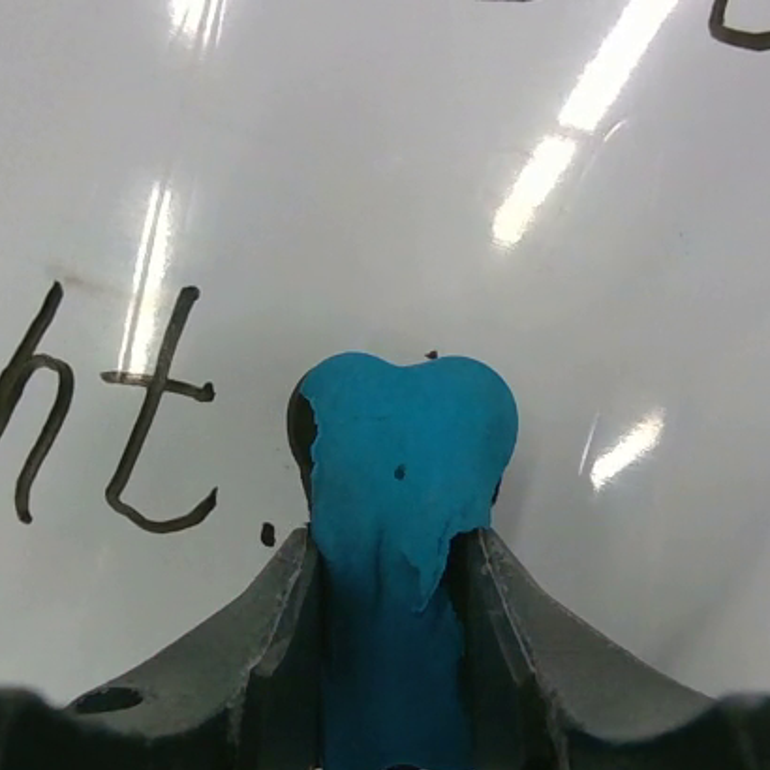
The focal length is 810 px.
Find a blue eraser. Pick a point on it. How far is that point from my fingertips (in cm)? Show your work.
Where the fingertips would meet: at (396, 545), depth ≈ 15.0 cm
Blue eraser: at (417, 423), depth ≈ 13.8 cm
Forward = object depth - fingertip depth = 13.8 - 15.0 = -1.2 cm
Right of the fingertips ≈ 0.4 cm
Down from the fingertips ≈ -2.2 cm
Total distance = √(forward² + right² + down²) = √((-1.2)² + 0.4² + (-2.2)²) = 2.5 cm
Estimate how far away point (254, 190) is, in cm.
16.6
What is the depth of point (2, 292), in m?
0.17
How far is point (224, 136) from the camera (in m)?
0.16
